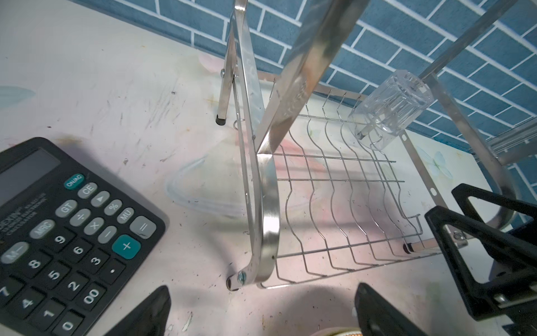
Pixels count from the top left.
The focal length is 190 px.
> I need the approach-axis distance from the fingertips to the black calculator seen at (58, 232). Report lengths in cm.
I'd say 7.5 cm.
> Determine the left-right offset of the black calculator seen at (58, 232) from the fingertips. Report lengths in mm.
182 mm to the left.
